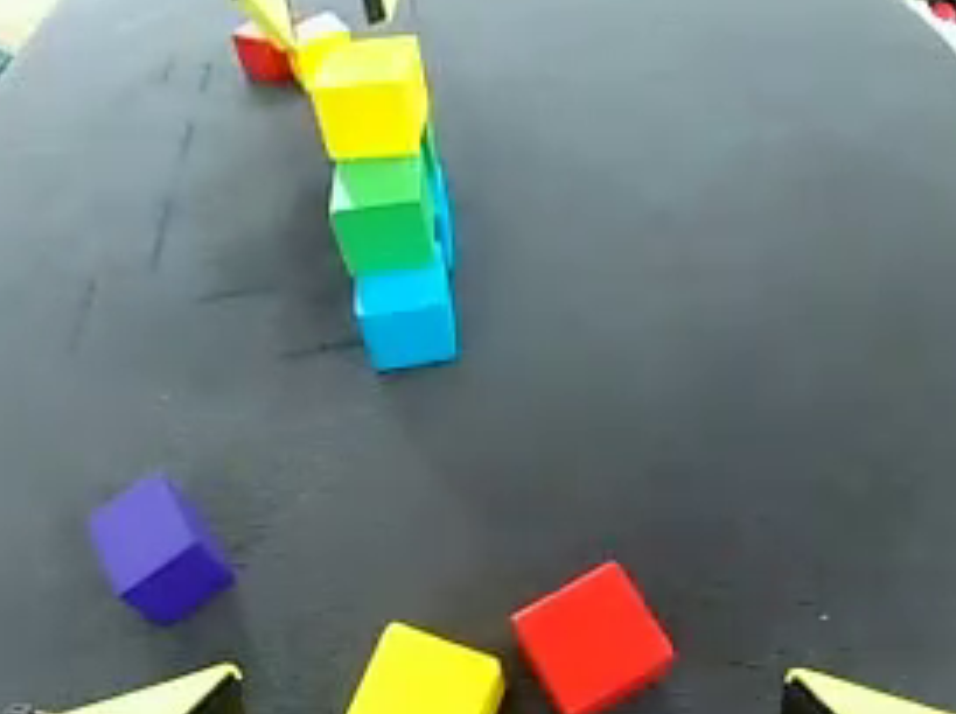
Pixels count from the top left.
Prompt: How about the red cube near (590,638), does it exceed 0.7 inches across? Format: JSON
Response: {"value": true}

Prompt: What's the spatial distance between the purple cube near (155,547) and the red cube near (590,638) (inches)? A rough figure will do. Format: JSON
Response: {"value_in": 5}

